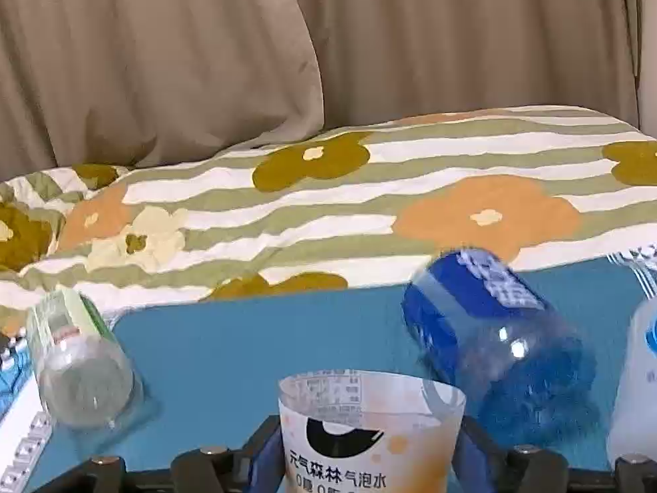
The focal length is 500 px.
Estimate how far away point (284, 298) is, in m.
0.358
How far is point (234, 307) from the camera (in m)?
0.358
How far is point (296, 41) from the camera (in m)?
1.091
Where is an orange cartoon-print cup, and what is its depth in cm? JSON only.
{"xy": [368, 442], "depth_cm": 10.8}
